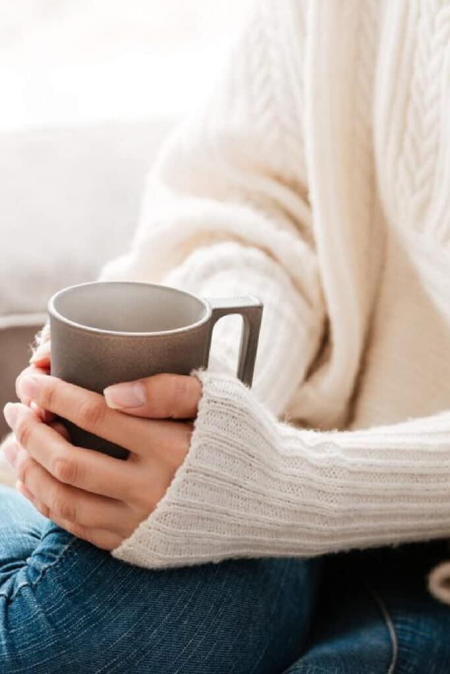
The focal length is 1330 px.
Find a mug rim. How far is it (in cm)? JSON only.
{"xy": [124, 333], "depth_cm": 65.4}
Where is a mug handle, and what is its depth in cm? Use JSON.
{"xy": [247, 332], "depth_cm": 71.5}
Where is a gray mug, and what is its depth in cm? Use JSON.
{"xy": [139, 337], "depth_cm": 65.5}
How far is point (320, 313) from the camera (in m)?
0.968
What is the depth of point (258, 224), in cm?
95.2
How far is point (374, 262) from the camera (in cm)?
97.3
